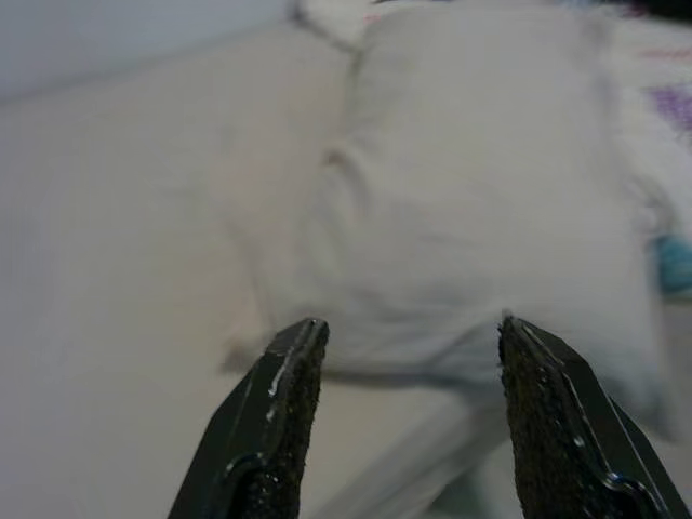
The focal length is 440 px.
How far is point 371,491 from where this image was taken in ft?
1.341

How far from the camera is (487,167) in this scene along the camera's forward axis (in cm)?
42.2

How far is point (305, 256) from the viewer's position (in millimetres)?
444

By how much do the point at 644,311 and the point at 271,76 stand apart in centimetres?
75.1

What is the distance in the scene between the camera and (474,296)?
1.247ft

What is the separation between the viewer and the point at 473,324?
1.255ft

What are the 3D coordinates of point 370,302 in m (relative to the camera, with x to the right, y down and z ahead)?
(0.018, 0.039, 0.401)

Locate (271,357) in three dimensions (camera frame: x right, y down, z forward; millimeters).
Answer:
(-16, 20, 90)

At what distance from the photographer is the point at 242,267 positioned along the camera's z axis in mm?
542

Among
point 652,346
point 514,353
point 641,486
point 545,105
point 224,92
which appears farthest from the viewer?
point 224,92

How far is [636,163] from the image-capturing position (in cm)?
57.5

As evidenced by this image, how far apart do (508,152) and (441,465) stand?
1.127ft

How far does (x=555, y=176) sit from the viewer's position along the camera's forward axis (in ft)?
1.370

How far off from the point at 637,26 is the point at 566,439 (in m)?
1.042

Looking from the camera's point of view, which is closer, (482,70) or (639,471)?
(639,471)

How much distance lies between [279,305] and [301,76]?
0.571 m

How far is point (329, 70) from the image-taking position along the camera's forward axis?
85.4cm

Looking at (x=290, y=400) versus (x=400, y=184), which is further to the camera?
(x=400, y=184)

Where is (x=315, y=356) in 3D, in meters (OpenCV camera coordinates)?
(-0.008, 0.022, 0.099)

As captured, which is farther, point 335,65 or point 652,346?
point 335,65

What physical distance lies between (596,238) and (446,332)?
15.9 cm

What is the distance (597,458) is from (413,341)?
1.105 feet

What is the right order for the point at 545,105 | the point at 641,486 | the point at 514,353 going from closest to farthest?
the point at 641,486, the point at 514,353, the point at 545,105
